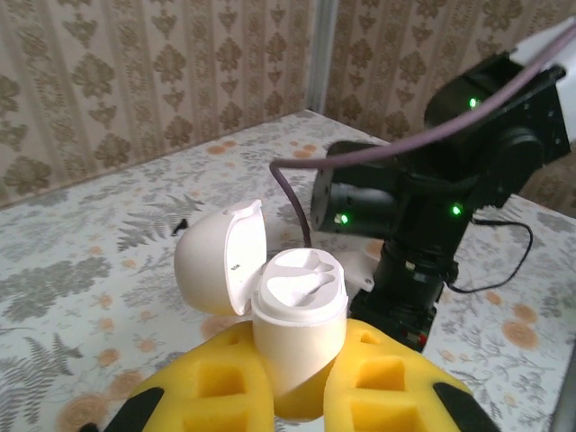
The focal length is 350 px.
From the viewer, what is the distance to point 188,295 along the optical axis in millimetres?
74

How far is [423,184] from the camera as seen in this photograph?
0.244 meters

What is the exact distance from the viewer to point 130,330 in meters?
0.387

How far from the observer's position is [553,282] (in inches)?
19.60

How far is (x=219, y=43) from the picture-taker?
72.1 centimetres

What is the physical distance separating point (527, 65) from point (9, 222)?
2.115ft

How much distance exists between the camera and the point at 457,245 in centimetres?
27.7

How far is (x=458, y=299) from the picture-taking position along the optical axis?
0.459 m

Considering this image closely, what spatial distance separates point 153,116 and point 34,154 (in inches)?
8.42

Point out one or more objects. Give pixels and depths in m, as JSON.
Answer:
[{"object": "charging case", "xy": [298, 315], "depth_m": 0.067}]

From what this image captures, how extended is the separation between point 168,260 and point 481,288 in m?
0.430

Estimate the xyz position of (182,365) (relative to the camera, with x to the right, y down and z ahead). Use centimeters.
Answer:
(-2.1, 2.9, 6.8)

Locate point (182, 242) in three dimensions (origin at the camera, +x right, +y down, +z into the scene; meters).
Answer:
(-0.023, 0.005, 0.074)

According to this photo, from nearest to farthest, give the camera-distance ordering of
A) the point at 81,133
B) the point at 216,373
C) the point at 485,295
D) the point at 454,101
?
the point at 216,373, the point at 454,101, the point at 485,295, the point at 81,133

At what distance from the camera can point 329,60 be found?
933 millimetres

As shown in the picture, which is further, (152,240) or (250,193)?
(250,193)

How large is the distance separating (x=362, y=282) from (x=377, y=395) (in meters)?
0.266

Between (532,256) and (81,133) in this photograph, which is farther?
(81,133)
